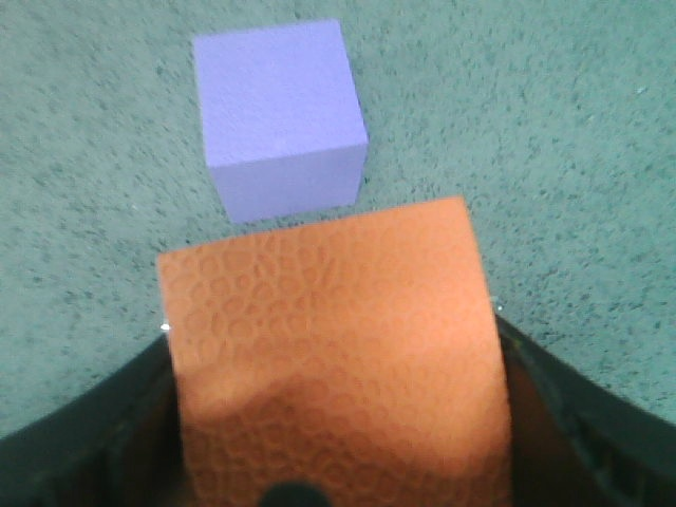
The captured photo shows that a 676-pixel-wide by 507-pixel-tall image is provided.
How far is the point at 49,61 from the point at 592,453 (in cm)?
29.0

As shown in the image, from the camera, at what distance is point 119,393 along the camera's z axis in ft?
0.269

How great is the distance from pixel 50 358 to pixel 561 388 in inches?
8.04

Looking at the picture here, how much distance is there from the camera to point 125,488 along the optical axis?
0.242ft

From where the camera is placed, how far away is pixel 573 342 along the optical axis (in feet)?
0.743

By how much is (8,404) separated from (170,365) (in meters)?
0.160

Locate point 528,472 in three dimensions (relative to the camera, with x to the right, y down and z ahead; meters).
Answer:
(0.032, 0.040, 0.087)

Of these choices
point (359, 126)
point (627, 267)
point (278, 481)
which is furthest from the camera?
point (627, 267)

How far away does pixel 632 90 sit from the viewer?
0.275m

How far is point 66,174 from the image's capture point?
0.243 m

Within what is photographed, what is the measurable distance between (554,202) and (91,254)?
8.47 inches

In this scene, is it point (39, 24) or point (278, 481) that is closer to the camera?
point (278, 481)

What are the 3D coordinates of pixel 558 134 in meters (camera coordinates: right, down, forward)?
(0.111, -0.048, 0.264)

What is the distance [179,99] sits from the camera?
261 mm

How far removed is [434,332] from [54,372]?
0.596ft

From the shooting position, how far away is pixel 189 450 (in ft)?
0.290

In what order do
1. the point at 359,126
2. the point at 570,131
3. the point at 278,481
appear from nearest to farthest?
1. the point at 278,481
2. the point at 359,126
3. the point at 570,131

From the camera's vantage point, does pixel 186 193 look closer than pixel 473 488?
No

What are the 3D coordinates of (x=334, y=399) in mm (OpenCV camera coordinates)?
(-1, 30, 91)

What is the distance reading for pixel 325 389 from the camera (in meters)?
0.092

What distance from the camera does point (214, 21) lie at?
0.913 feet

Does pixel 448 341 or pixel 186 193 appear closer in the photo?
pixel 448 341

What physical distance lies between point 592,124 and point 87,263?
252 mm
